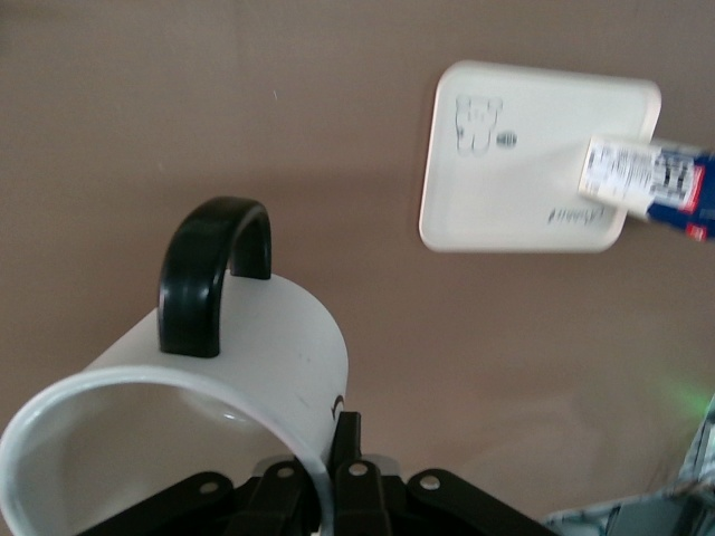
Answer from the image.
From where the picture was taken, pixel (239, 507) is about 4 inches away.
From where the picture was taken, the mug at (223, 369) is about 4 inches away.
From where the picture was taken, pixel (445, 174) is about 21 inches away.
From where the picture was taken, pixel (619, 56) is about 21 inches away.
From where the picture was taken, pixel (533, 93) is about 20 inches away.
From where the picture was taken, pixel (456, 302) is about 24 inches away.
